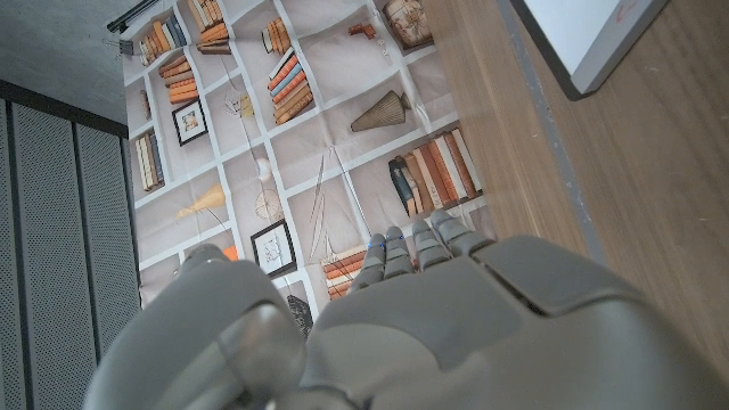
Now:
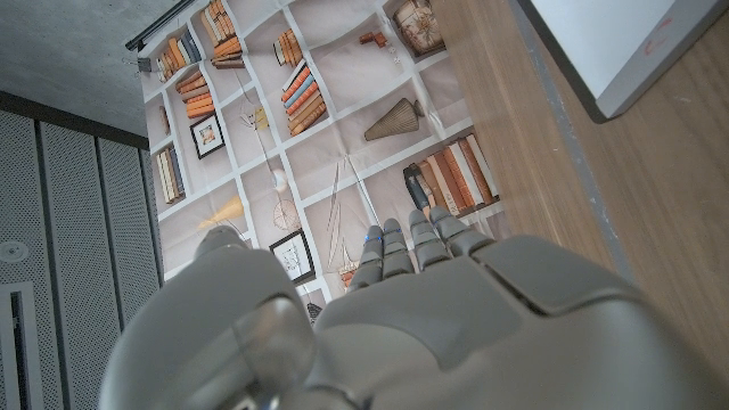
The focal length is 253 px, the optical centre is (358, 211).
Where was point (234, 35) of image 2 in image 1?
[221, 21]
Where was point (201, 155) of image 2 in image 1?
[182, 141]
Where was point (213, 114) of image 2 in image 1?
[197, 100]
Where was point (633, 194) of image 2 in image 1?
[606, 173]
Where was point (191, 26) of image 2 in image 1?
[177, 10]
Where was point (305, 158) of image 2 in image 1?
[290, 148]
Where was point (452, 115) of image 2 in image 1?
[439, 109]
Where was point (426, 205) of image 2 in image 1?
[410, 198]
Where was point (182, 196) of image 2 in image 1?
[161, 183]
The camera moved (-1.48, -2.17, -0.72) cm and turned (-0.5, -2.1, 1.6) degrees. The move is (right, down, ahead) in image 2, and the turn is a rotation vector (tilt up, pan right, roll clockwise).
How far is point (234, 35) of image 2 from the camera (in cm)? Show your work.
Same point in image 1: (221, 21)
Lens distortion: small, but non-square pixels can throw off triangulation
Depth ~ 73.1 cm
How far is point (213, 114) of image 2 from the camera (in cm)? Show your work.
Same point in image 1: (197, 100)
Lens distortion: small, but non-square pixels can throw off triangulation
Depth ~ 71.8 cm
